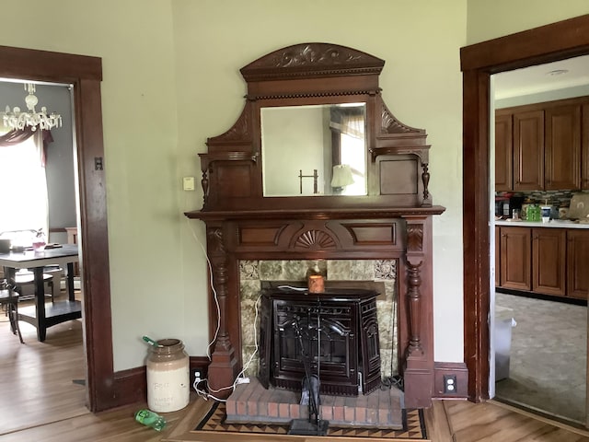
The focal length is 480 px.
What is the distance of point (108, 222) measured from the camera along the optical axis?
9.68ft

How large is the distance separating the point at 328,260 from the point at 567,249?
356cm

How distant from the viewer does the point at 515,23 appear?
2.66 metres

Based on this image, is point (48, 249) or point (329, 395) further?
point (48, 249)

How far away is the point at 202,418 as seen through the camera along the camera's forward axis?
2.79 meters

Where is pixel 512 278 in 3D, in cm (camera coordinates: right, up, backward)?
(264, -70, -582)

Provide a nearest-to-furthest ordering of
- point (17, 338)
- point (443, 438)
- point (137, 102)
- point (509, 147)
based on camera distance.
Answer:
point (443, 438)
point (137, 102)
point (17, 338)
point (509, 147)

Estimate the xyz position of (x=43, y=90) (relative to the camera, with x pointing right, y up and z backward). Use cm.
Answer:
(-334, 174, -641)

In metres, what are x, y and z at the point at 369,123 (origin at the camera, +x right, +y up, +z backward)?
(0.45, 0.58, -2.87)

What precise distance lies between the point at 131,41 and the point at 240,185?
3.65 feet

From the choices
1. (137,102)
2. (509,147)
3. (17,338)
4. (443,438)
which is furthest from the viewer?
(509,147)

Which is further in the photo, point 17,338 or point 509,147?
point 509,147

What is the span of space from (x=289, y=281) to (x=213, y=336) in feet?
2.09

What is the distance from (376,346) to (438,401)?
511mm

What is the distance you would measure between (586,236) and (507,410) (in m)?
3.03

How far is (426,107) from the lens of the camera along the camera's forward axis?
2887 millimetres

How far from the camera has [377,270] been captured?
297 cm

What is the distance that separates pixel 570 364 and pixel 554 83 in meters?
3.22

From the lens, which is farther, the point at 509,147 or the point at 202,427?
the point at 509,147

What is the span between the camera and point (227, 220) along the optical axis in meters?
2.97

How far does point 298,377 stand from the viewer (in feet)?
9.40

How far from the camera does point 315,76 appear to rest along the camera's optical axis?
290 cm

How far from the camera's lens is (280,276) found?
3.07 m
